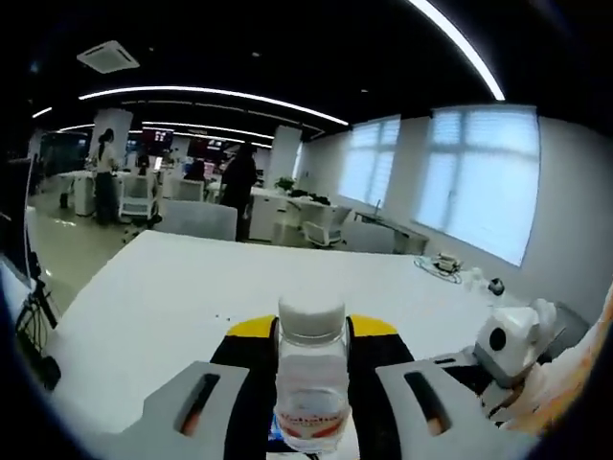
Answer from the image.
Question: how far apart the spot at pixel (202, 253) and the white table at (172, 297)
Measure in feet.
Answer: 1.1 ft

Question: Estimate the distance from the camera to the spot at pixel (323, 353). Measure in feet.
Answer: 0.3 ft

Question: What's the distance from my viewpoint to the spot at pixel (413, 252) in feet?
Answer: 7.3 ft

